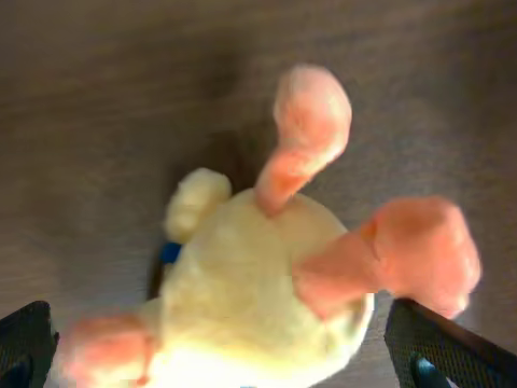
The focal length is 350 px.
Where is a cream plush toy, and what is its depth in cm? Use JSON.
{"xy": [255, 322], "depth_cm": 10.3}
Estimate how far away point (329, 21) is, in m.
0.14
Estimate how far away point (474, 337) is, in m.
0.07
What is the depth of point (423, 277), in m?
0.09
